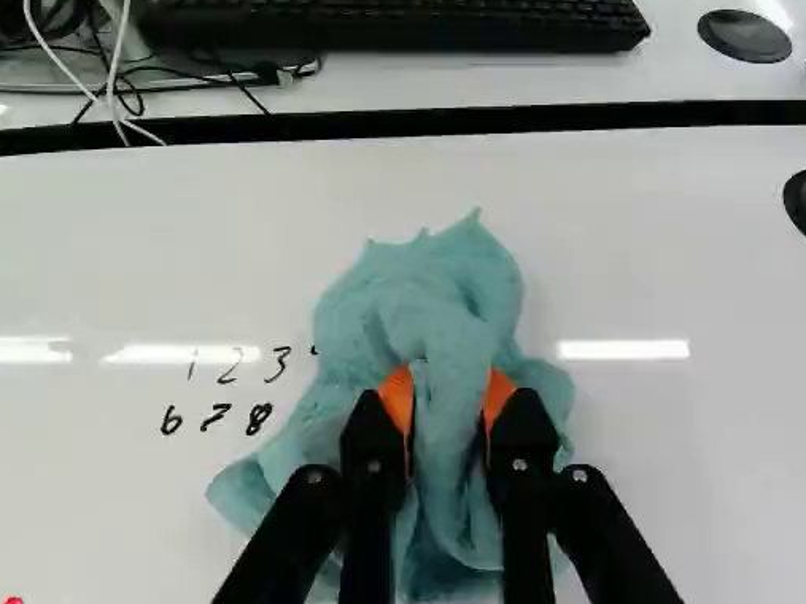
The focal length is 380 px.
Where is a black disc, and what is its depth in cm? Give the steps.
Pixel: (741, 35)
Edges: (700, 21), (791, 51)
Size in pixels = √((791 - 700)² + (51 - 21)²) = 96 px
Actual size ≈ 8.7 cm
Distance = focal length × actual size / size in pixels = 380 × 8.7 / 96 = 34.4 cm
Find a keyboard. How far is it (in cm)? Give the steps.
Pixel: (307, 8)
Edges: (145, 10), (638, 10)
Size in pixels = 638 - 145 = 493 px
Actual size ≈ 42.8 cm
Distance = focal length × actual size / size in pixels = 380 × 42.8 / 493 = 33.0 cm
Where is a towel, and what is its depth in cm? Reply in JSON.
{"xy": [431, 302], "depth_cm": 17.3}
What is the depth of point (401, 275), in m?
0.193
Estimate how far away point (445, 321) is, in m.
0.163
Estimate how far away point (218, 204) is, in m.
0.272
